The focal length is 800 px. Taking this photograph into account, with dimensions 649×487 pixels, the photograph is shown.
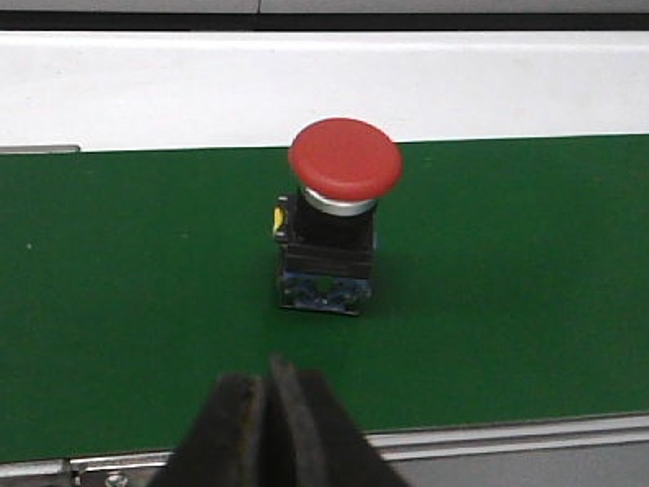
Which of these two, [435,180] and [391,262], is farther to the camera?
[435,180]

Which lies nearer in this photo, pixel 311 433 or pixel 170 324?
pixel 311 433

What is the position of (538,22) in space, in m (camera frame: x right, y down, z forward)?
(0.153, -0.159, 0.591)

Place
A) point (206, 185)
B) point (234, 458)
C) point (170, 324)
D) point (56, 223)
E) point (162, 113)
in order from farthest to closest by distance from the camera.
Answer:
1. point (162, 113)
2. point (206, 185)
3. point (56, 223)
4. point (170, 324)
5. point (234, 458)

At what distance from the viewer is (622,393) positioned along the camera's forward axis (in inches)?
12.51

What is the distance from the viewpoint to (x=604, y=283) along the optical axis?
0.352 metres

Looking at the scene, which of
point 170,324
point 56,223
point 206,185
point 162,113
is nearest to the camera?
point 170,324

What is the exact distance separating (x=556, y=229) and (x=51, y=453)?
0.234 meters

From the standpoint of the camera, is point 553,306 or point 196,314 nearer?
point 196,314

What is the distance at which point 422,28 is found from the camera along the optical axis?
0.572 m

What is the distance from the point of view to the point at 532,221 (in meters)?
0.370

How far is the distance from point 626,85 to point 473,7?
11.5cm

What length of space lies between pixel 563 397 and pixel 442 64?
29.6cm

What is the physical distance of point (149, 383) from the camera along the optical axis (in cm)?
29.1

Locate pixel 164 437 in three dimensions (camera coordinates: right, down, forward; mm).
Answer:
(-56, 68, 279)

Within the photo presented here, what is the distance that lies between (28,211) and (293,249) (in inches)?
4.86

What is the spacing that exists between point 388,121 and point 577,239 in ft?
0.568

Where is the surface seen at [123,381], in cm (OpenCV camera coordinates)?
(-7.4, 5.1, 29.0)

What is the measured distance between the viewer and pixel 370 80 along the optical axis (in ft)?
1.734

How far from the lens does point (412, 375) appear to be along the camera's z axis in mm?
309

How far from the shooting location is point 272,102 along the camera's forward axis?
504mm

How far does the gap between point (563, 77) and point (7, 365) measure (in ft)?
1.354

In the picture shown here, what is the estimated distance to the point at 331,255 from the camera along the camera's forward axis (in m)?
0.295
